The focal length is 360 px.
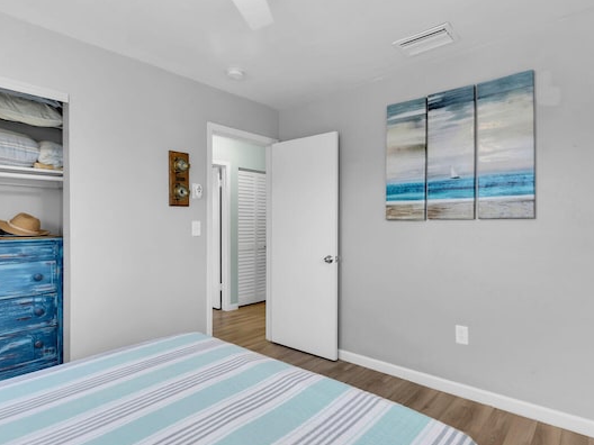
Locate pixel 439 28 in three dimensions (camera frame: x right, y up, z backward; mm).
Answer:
(874, 1195, -2271)

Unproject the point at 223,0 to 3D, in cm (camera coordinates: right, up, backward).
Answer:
(-40, 120, -195)

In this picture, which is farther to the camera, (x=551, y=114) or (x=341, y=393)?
(x=551, y=114)

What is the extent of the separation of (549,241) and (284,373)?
185 centimetres

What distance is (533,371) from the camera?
7.66 ft

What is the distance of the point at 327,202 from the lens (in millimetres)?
3235

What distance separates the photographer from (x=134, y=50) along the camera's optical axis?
247 cm

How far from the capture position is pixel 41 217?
253cm

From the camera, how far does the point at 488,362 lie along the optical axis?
8.23ft

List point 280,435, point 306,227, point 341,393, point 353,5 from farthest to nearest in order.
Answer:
point 306,227
point 353,5
point 341,393
point 280,435

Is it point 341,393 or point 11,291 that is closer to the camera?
point 341,393

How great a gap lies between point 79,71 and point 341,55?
1.78 metres

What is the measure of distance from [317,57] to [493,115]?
1261mm

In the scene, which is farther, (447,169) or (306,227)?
(306,227)

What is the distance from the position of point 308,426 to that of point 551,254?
194 cm

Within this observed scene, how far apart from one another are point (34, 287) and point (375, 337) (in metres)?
2.53

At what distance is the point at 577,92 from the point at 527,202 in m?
0.68

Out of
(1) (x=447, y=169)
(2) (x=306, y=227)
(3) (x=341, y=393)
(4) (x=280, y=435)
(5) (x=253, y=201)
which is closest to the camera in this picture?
(4) (x=280, y=435)

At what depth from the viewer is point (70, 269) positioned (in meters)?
2.26

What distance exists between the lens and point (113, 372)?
1.50 meters

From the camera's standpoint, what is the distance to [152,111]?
2699 mm

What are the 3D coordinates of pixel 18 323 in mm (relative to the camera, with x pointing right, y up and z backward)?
(-1683, -608, -2114)

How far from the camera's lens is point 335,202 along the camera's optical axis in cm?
320
